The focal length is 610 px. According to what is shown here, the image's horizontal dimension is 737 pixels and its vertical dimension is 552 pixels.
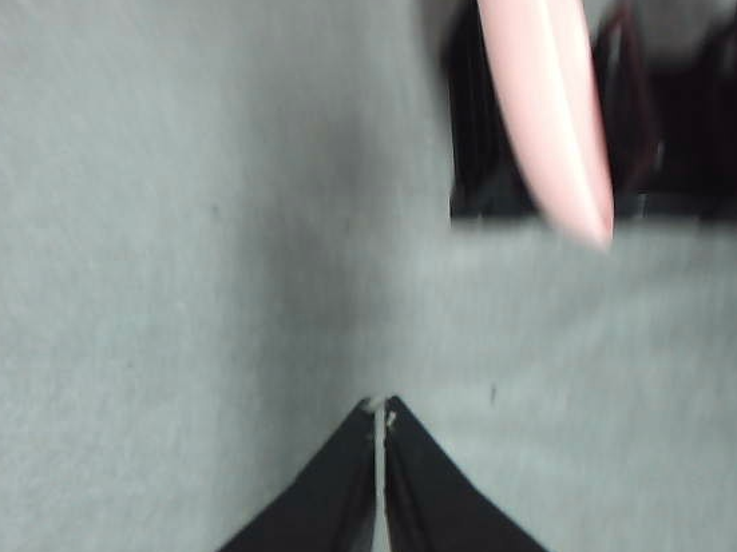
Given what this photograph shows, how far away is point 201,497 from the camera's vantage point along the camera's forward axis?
0.295m

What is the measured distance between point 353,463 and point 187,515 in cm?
23.1

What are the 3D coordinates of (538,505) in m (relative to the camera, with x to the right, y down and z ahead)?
(0.088, 0.120, 0.316)

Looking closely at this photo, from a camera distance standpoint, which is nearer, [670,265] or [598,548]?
[598,548]

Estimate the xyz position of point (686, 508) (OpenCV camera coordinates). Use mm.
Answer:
(172, 126, 326)

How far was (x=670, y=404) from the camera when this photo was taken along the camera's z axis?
341mm

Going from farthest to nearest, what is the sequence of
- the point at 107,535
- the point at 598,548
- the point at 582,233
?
the point at 598,548, the point at 107,535, the point at 582,233

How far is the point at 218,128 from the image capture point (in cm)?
35.1

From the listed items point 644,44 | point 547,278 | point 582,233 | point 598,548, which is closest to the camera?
point 582,233

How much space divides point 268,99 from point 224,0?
0.073 metres

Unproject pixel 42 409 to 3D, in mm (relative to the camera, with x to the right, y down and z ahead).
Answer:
(-156, 64, 296)

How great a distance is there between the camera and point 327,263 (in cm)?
33.7

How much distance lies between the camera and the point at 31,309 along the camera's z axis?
0.309 metres

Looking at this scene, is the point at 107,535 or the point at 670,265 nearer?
the point at 107,535

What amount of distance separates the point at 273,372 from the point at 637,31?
270 millimetres

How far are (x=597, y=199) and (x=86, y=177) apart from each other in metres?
0.261

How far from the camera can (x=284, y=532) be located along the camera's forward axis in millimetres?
76

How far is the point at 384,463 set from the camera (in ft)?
0.391

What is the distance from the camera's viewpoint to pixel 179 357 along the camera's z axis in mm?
312

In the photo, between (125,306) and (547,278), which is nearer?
(125,306)

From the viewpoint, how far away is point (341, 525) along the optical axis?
3.10 inches

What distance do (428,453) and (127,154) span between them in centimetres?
29.7

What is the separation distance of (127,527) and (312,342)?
0.398 feet
